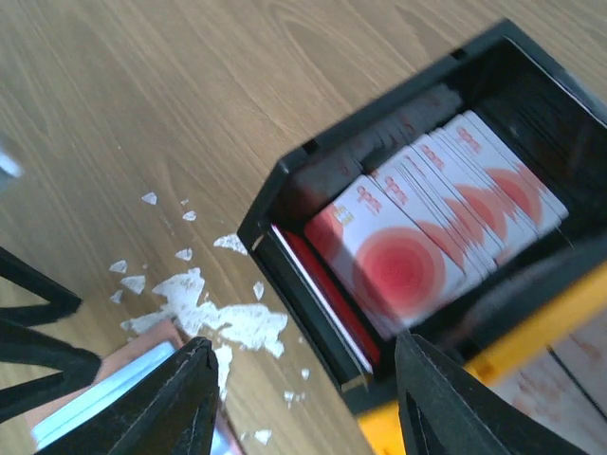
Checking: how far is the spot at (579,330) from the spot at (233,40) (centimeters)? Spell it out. Thirty-one centimetres.
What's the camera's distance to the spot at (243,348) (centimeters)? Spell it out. Twenty-three centimetres.
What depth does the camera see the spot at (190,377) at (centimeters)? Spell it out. Eight centimetres.
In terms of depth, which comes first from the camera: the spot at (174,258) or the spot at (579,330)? The spot at (579,330).
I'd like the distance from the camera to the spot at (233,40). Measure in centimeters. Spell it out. Thirty centimetres.
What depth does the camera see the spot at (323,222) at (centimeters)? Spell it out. Twenty-three centimetres.
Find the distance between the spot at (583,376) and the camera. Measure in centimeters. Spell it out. Nineteen centimetres.
